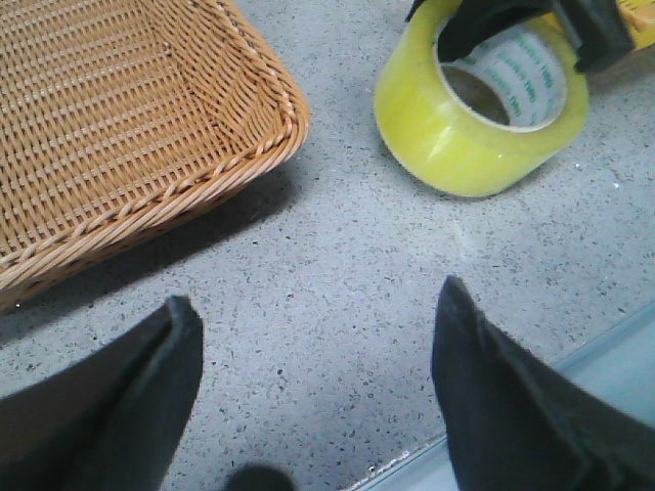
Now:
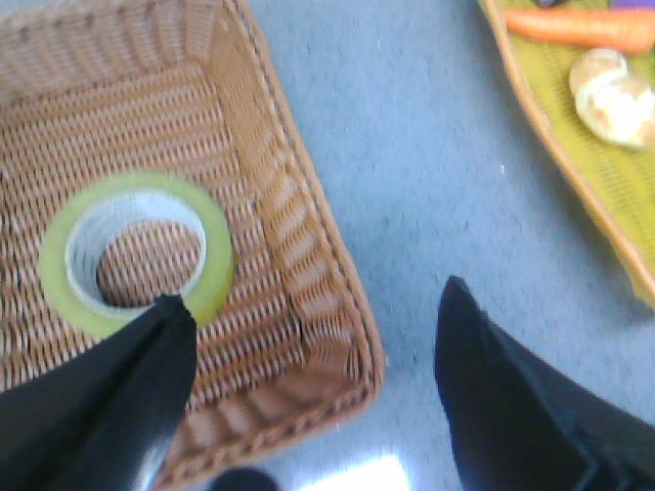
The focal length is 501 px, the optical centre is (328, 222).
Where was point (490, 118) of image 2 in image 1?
out of view
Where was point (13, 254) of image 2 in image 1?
out of view
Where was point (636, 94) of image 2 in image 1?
out of view
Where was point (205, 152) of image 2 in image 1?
[117, 26]
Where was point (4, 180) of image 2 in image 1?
out of view
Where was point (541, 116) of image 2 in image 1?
out of view
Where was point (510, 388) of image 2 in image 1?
on the gripper
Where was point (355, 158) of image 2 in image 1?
[273, 15]
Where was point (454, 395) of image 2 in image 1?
on the gripper
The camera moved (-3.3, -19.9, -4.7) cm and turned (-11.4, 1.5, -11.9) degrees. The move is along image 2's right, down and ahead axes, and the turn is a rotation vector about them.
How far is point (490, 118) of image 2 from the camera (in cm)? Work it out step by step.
Match in image 1: out of view, so can't triangulate
Estimated depth ~ 44.1 cm
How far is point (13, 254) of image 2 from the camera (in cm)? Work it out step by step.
Match in image 1: out of view, so can't triangulate
Estimated depth ~ 34.8 cm
